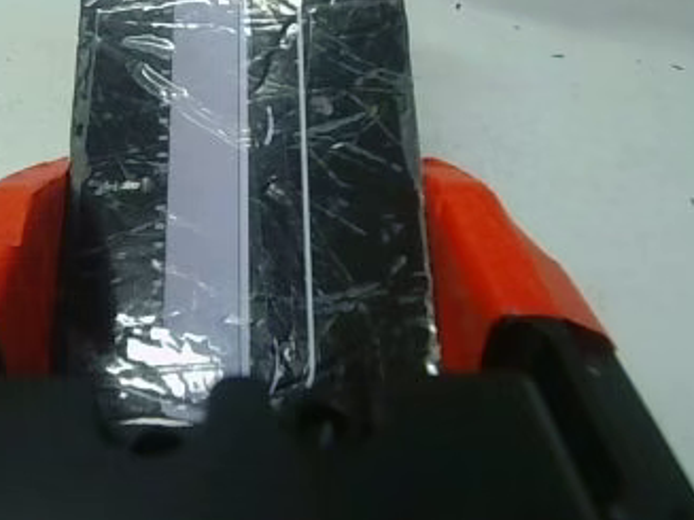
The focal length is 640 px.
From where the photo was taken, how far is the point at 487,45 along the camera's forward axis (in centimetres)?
17.6

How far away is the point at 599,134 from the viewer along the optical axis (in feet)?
0.552

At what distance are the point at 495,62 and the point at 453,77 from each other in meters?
0.014

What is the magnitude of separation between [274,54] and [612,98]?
0.332ft

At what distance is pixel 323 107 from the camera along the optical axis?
11.2 cm

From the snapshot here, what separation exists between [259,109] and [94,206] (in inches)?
1.34

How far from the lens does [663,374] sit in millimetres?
137

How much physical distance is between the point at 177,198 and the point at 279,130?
2.1 centimetres

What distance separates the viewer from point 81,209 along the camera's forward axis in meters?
0.106

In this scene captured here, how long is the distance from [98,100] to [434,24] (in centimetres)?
10.0

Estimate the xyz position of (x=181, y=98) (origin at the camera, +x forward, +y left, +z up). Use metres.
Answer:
(0.112, 0.030, 0.029)

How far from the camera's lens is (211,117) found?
0.363 ft

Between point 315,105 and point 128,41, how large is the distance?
0.038 m

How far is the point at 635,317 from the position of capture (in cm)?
14.2

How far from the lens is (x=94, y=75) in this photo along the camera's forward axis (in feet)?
0.368

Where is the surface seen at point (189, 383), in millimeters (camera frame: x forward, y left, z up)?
(98, 24, -19)

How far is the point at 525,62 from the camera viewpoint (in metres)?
0.176

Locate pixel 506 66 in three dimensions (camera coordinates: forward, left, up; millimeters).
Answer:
(173, -41, 50)
